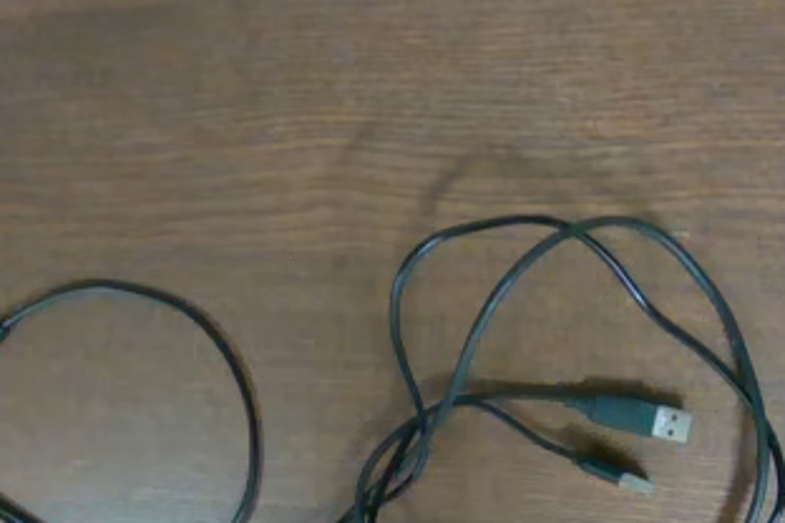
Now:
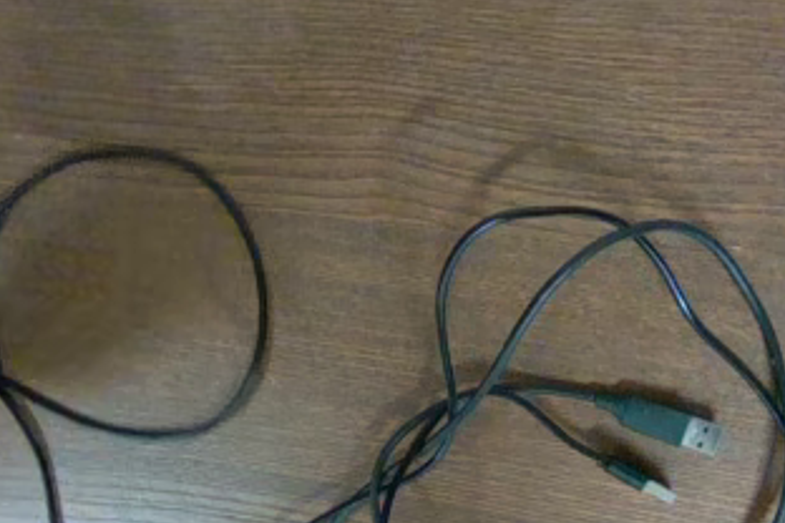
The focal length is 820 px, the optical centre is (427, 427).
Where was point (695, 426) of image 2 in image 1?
[663, 415]
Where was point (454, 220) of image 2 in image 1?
[405, 239]
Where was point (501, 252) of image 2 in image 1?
[455, 265]
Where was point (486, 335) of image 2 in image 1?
[451, 348]
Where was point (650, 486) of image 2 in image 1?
[626, 479]
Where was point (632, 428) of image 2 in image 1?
[603, 424]
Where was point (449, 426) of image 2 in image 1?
[421, 441]
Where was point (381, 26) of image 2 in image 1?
[315, 60]
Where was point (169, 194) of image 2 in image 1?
[134, 245]
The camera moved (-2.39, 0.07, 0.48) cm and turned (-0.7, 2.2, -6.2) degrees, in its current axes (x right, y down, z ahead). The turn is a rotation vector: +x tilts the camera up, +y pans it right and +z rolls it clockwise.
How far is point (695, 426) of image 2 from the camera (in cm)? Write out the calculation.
In image 1: (663, 415)
Lens distortion: small
Without the rotation = (663, 415) rotated by (0.7, -2.2, 6.2) degrees = (630, 429)
Parallax in x = 630 - 695 = -65 px
Pixels from centre = 630 - 427 = 203 px
Depth = (focal length * move right - pixels from centre * move ahead) / parallax = (820 * (-2.39) - 203 * 0.48) / (-65) = (-1959.8 - 97.44) / (-65) = -2057.24 / (-65) = 31.6 cm
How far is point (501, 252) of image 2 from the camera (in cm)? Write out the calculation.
In image 1: (455, 265)
Lens distortion: small
Without the rotation = (455, 265) rotated by (0.7, -2.2, 6.2) degrees = (441, 257)
Parallax in x = 441 - 501 = -60 px
Pixels from centre = 441 - 427 = 14 px
Depth = (focal length * move right - pixels from centre * move ahead) / parallax = (820 * (-2.39) - 14 * 0.48) / (-60) = (-1959.8 - 6.72) / (-60) = -1966.52 / (-60) = 32.8 cm
